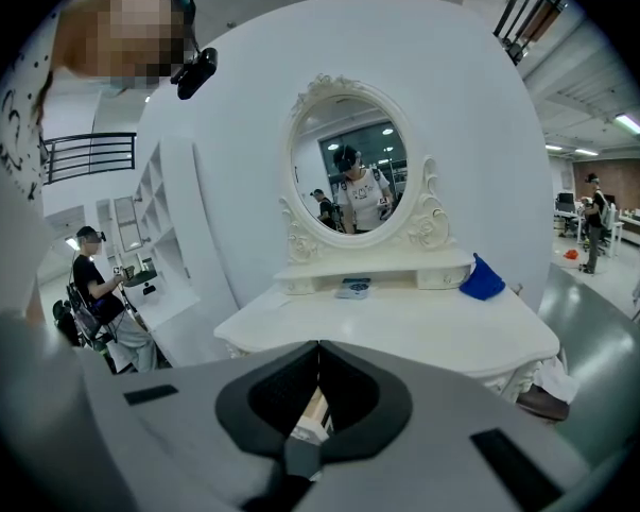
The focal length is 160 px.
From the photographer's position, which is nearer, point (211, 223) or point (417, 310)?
point (417, 310)

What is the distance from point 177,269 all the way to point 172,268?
5.7 centimetres

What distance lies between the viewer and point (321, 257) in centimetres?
69.4

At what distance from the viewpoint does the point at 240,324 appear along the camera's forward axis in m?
0.521

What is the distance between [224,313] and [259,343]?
839 mm

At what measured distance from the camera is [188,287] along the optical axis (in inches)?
49.42

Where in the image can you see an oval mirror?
(349, 160)

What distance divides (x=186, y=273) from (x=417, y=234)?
1911 millimetres

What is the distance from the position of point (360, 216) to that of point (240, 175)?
67.8 cm

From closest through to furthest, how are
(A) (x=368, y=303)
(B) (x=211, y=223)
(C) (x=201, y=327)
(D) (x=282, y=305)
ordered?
(A) (x=368, y=303), (D) (x=282, y=305), (C) (x=201, y=327), (B) (x=211, y=223)

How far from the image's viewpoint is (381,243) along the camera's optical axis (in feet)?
1.905

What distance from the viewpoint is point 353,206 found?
61.5 cm

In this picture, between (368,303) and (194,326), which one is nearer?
(368,303)

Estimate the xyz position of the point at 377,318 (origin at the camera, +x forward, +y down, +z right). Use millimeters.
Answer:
(410, 170, 158)

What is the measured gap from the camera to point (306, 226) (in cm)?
67.2

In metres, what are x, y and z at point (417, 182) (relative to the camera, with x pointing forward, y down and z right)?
(0.472, -0.251, 0.331)

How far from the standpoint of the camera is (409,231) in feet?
1.746

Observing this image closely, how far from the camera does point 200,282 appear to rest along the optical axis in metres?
0.906
